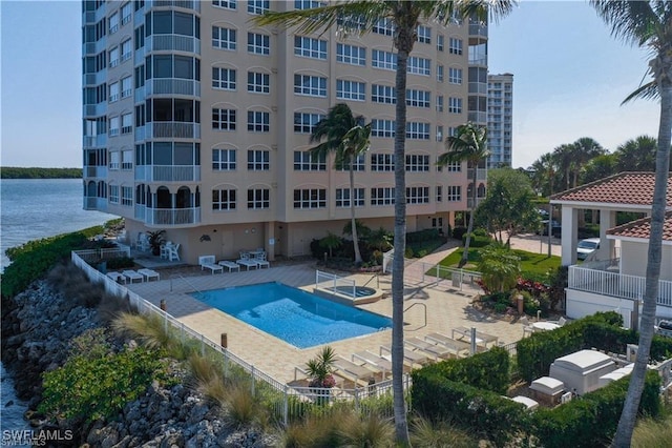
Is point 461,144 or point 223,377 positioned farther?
point 461,144

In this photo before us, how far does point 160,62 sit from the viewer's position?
31.6m

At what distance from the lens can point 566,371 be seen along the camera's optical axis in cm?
1413

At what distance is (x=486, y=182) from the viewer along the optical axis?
47719 millimetres

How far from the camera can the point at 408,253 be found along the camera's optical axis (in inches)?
1474

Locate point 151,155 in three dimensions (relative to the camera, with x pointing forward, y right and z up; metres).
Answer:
(32.03, -10.57, 3.95)

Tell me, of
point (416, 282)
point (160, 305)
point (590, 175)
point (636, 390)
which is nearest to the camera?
point (636, 390)

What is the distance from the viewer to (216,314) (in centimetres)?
2370

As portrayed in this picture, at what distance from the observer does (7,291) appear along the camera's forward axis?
1336 inches

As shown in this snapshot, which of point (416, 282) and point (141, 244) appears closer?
point (416, 282)

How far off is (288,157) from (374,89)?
28.6 feet

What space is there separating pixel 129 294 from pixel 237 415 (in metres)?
11.2

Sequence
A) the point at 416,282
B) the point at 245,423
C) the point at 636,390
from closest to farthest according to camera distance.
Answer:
the point at 636,390 < the point at 245,423 < the point at 416,282

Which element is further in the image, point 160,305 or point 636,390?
point 160,305

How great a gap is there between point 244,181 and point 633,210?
71.2 feet

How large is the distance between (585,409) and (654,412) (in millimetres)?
2457

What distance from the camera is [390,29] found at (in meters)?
40.2

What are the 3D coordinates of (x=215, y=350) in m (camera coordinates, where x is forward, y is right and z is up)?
(15.95, -3.44, -3.62)

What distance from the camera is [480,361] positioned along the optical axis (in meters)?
13.8

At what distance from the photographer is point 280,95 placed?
35.3 meters

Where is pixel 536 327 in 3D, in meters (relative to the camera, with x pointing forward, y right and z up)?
(18.83, 6.75, -3.49)

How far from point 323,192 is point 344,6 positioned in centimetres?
2745

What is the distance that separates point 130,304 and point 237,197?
13.6 meters
